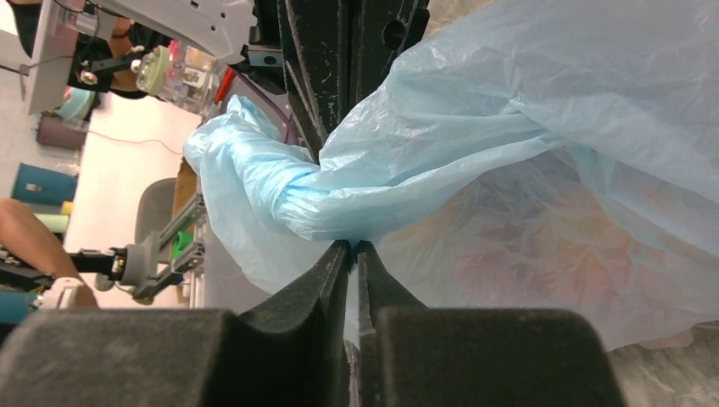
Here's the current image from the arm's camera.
Operator: How much more forward travel do the fingers need to be level with the bag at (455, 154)? Answer in a sentence.
Robot: For the fingertips to be even with the bag, the arm must advance 0.8 cm.
Operator: Sideways, where's the bag compared to the fingertips? Answer in a sentence.
Robot: Compared with the fingertips, the bag sits off to the side by 3.5 cm to the right.
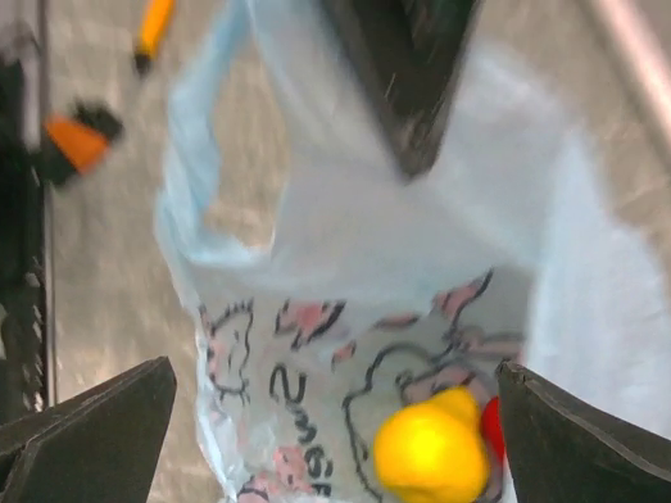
Operator: How much more forward travel do the fingers need to be level with the bag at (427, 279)? Answer in a sentence.
Robot: For the fingertips to be even with the bag, the arm must advance 13.4 cm.
Operator: Sideways, where's the bag compared to the fingertips? Answer in a sentence.
Robot: Compared with the fingertips, the bag sits off to the side by 4.8 cm to the right.
